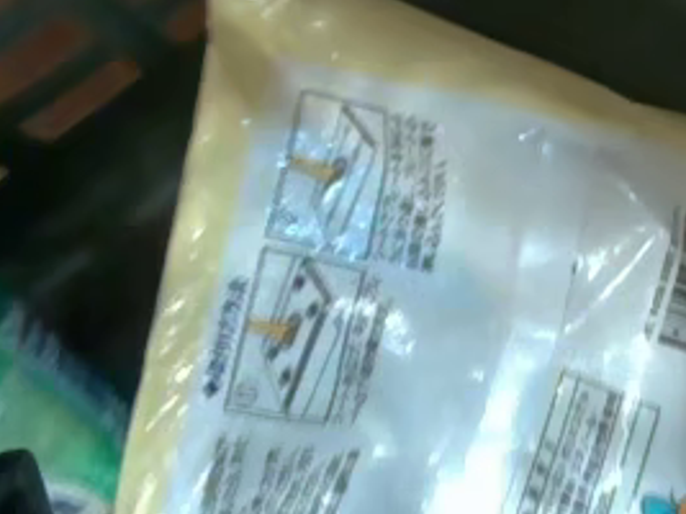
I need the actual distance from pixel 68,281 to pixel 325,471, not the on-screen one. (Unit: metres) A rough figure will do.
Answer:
around 0.09 metres
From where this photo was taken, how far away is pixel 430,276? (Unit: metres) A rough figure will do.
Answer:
around 0.15 metres
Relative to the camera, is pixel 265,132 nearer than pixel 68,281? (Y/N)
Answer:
Y
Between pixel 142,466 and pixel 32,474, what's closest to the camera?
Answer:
pixel 32,474
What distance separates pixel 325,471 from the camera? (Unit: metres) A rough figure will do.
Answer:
around 0.16 metres
